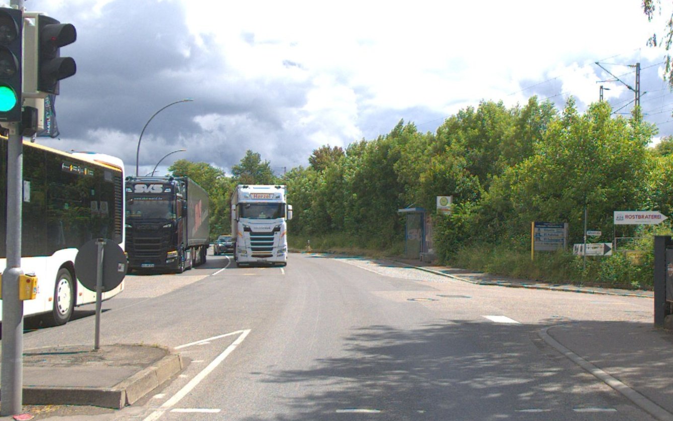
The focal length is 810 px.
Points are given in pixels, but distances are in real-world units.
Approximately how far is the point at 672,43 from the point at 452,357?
10.7 m

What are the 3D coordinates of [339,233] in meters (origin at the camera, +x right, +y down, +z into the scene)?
(0.28, 2.03, 74.50)

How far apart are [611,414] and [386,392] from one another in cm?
213

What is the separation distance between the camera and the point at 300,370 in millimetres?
9287

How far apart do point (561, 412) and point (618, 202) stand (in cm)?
2705

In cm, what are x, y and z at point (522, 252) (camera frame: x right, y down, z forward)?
(798, 170, 3437)

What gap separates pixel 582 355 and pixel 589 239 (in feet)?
73.7

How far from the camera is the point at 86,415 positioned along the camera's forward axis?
6844 mm

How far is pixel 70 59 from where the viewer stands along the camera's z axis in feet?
22.5

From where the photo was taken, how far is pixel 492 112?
148ft

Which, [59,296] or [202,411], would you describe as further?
[59,296]

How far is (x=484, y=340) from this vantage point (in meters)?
11.6

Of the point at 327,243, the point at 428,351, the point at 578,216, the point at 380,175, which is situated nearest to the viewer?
the point at 428,351

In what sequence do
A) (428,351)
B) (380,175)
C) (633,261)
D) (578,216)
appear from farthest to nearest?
(380,175) → (578,216) → (633,261) → (428,351)

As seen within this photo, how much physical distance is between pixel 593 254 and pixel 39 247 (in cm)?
2125

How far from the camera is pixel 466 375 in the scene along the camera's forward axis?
8.69 meters

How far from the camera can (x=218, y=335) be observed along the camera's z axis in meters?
12.5

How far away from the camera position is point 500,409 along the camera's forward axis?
7.09 m

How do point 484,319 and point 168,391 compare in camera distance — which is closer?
point 168,391

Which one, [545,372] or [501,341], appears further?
[501,341]

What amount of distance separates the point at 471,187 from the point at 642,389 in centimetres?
3492

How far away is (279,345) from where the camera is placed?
448 inches

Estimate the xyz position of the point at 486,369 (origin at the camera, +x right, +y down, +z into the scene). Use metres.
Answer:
(1.69, 1.71, 9.09)
